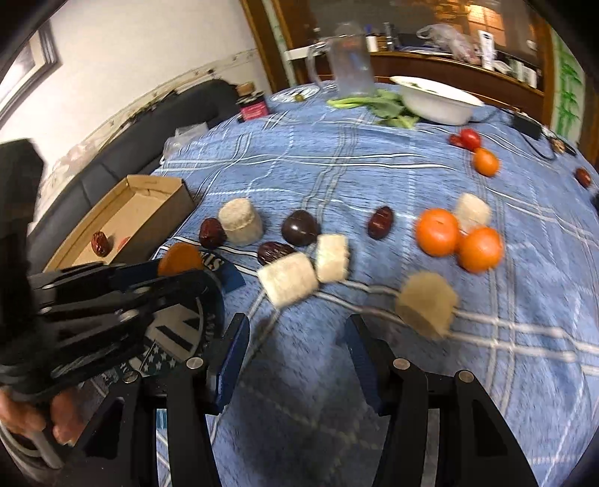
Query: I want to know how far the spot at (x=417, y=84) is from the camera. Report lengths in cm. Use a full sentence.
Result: Measured from the camera, the spot at (x=417, y=84) is 26.4 centimeters away.
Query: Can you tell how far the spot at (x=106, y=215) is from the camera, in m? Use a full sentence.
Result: The spot at (x=106, y=215) appears at a camera distance of 0.287 meters.
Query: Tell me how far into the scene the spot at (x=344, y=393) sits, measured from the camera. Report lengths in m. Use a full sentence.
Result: The range from the camera to the spot at (x=344, y=393) is 0.101 meters.
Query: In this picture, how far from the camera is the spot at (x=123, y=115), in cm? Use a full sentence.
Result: The distance between the lens and the spot at (x=123, y=115) is 80.2 centimeters.
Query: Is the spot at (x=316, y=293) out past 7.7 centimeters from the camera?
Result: Yes.
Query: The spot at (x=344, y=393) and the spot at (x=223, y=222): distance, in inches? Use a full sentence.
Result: The estimated distance from the spot at (x=223, y=222) to the spot at (x=344, y=393) is 5.6 inches.
